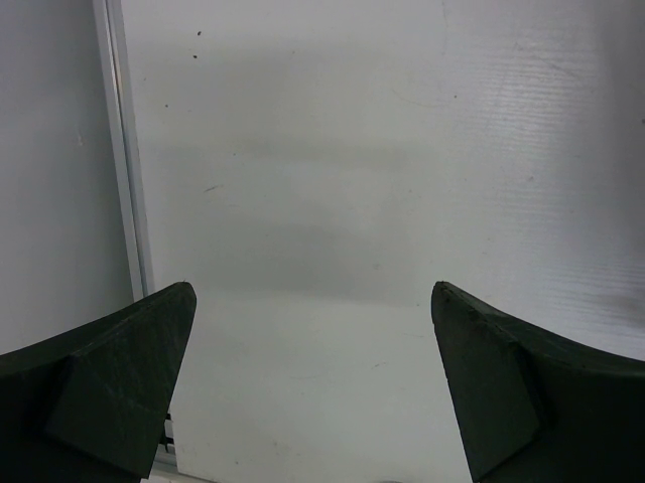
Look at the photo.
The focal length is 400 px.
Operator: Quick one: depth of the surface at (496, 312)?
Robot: The depth is 107 millimetres.
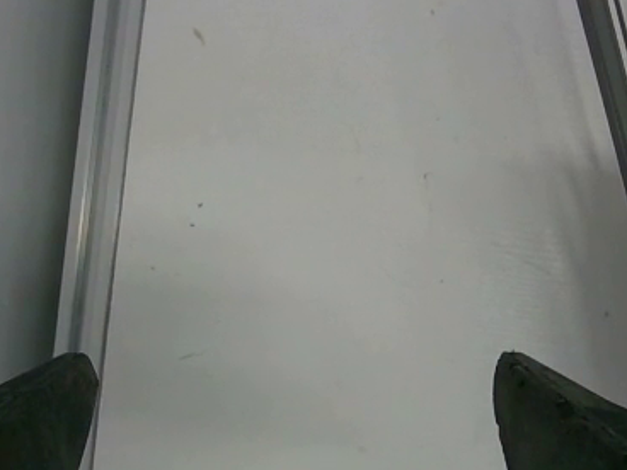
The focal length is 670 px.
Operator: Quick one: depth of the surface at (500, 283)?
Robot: The depth is 363 millimetres.
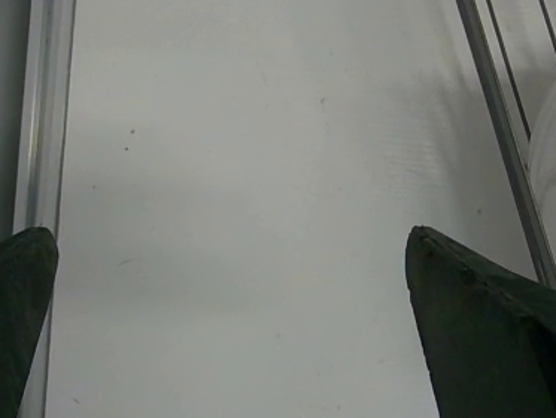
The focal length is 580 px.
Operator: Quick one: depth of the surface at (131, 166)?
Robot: The depth is 397 millimetres.
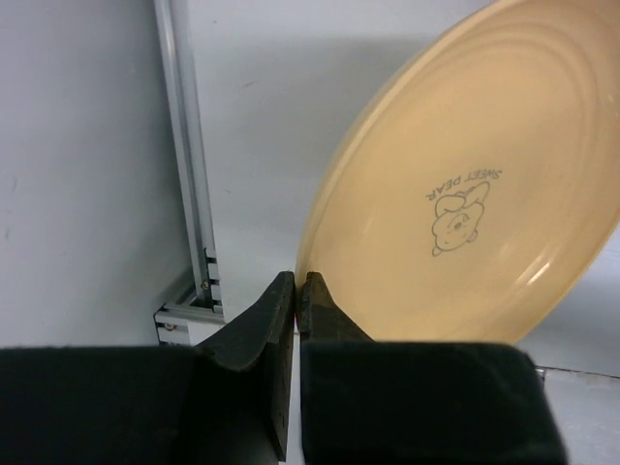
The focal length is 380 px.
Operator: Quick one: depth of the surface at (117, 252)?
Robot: The depth is 415 millimetres.
